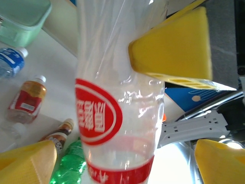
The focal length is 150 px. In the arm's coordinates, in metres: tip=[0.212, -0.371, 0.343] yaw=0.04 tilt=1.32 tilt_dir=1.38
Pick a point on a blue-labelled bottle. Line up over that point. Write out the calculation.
Blue-labelled bottle: pixel (9, 63)
Spot straight below the gripper: (125, 147)
Gap right in the image ≈ -0.136 m
Gap up in the image ≈ 0.254 m
Image right, in the arm's axes = (cos(yaw), sin(yaw)) = (cos(0.04), sin(0.04)) = (0.999, 0.040)
Image up, in the arm's axes = (-sin(yaw), cos(yaw)) = (-0.040, 0.999)
Move = gap right * image right + gap up * image up = -0.136 * (0.999, 0.040) + 0.254 * (-0.040, 0.999) = (-0.146, 0.248) m
Goal = tip + move = (0.212, -0.371) + (-0.146, 0.248) = (0.066, -0.123) m
Length of the move = sqrt((-0.146)^2 + 0.248^2) = 0.288 m
Already lined up (within 0.02 m)? 0.288 >= 0.02, so no
